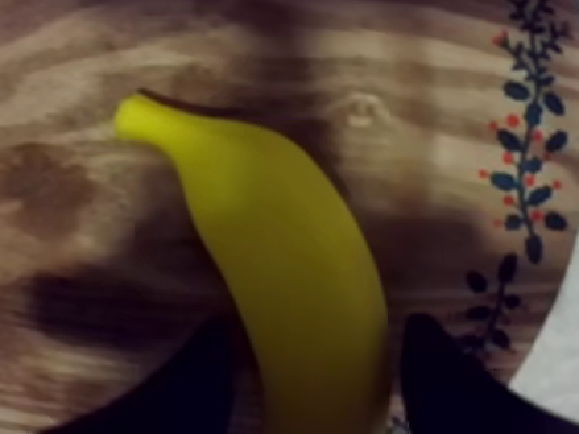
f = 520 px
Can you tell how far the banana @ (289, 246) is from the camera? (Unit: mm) 110 mm
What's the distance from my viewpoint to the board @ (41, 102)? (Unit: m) 0.126 m
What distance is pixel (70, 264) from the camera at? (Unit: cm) 13.7 cm
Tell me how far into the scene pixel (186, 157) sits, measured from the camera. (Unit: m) 0.116 m
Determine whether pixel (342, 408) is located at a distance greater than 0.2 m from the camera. Nope
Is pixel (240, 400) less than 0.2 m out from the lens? Yep
